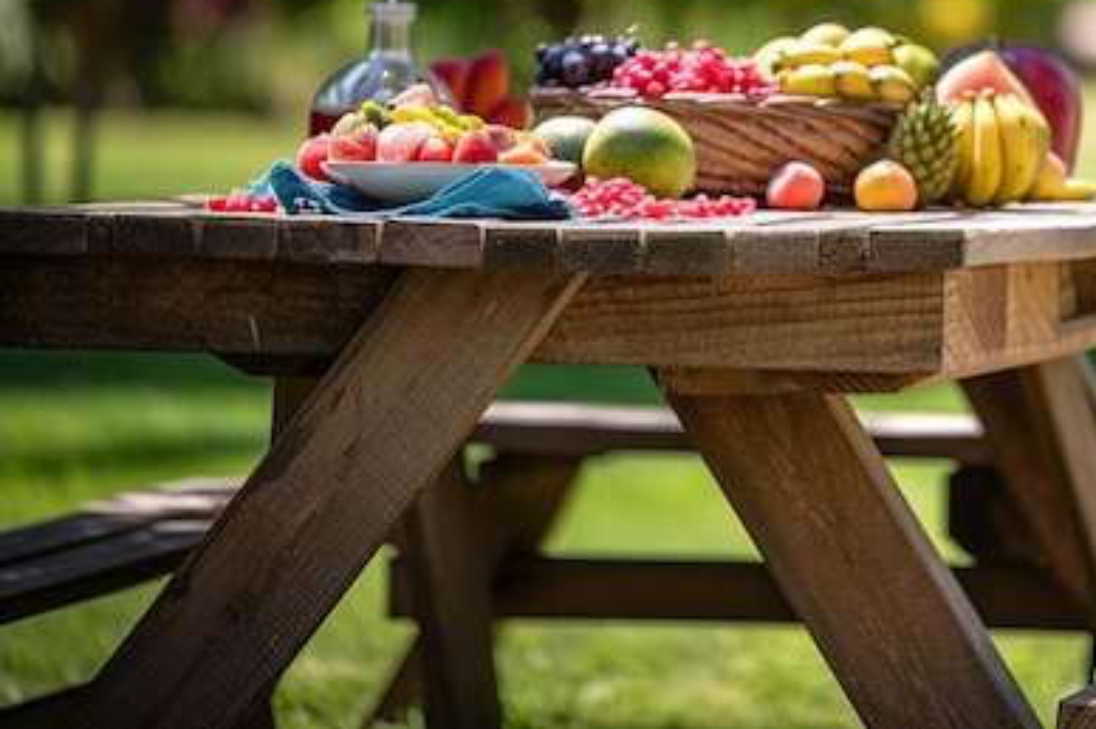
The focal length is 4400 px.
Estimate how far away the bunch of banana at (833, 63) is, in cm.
568.1
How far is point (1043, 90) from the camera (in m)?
6.35
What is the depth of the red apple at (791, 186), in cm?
535.2
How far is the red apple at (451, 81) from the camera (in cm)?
624.4
